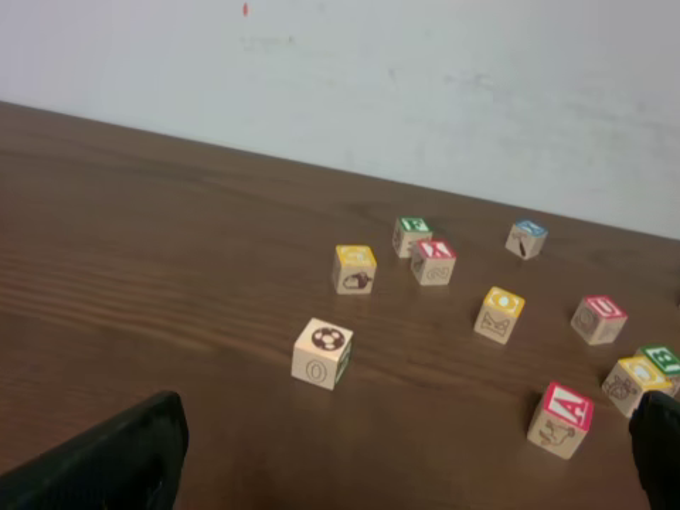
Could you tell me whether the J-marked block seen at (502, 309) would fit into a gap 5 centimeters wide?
yes
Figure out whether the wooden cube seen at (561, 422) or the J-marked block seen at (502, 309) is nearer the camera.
the wooden cube
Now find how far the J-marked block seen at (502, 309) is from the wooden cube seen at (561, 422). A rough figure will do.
11 centimeters
